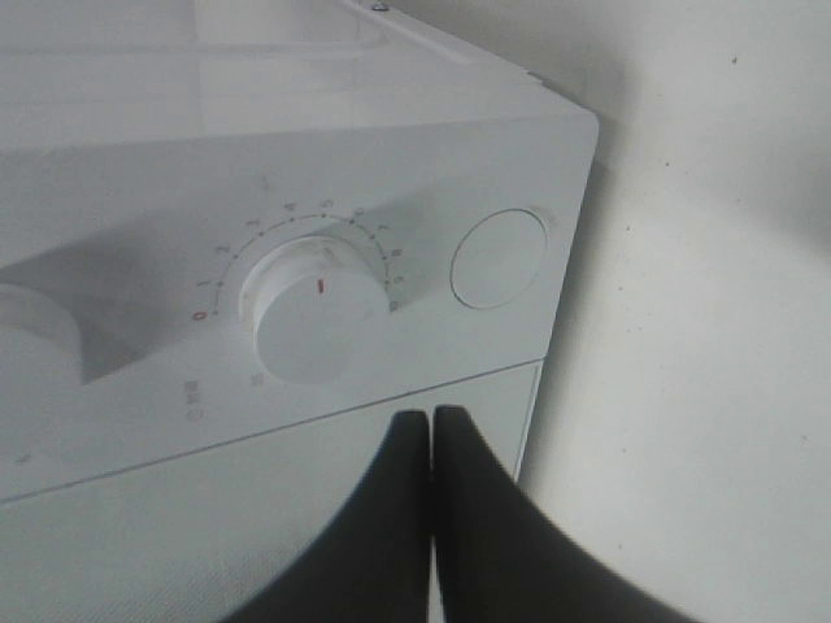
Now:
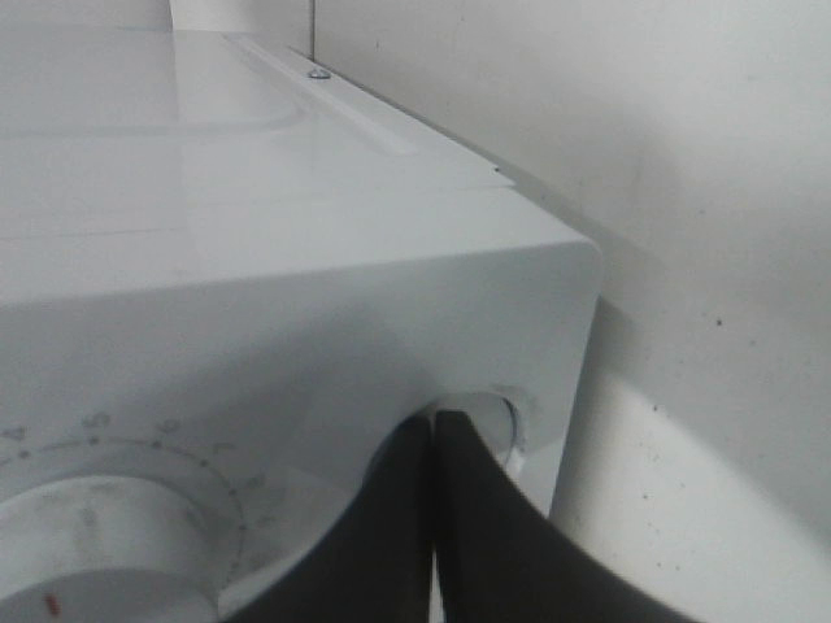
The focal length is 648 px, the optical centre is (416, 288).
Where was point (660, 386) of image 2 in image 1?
[632, 213]
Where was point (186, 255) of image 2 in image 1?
[367, 112]
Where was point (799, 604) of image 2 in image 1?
[707, 321]
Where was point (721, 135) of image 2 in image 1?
[673, 48]
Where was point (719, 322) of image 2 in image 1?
[667, 164]
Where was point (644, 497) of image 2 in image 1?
[619, 286]
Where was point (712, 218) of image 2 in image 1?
[666, 101]
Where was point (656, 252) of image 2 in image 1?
[632, 126]
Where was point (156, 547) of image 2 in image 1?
[362, 267]
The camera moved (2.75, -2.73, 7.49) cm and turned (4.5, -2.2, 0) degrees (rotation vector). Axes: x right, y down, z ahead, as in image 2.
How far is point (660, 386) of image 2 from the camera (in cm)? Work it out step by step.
Match in image 1: (632, 213)
Lens distortion: small
Without the rotation = (632, 213) rotated by (-4.5, 2.2, 0) degrees = (659, 264)
Parallax in y = 264 - 386 = -122 px
Pixels from centre = 264 - 288 = -24 px
Depth = (focal length * move down - pixels from centre * move ahead) / parallax = (648 * (-2.73) - (-24) * 7.49) / (-122) = (-1769.04 - (-179.76)) / (-122) = -1589.28 / (-122) = 13.0 cm
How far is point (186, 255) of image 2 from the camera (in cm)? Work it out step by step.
Match in image 1: (367, 112)
Lens distortion: small
Without the rotation = (367, 112) rotated by (-4.5, 2.2, 0) degrees = (393, 166)
Parallax in x = 393 - 186 = 207 px
Pixels from centre = 393 - 416 = -23 px
Depth = (focal length * move right - pixels from centre * move ahead) / parallax = (648 * 2.75 - (-23) * 7.49) / 207 = (1782 - (-172.27)) / 207 = 1954.27 / 207 = 9.4 cm
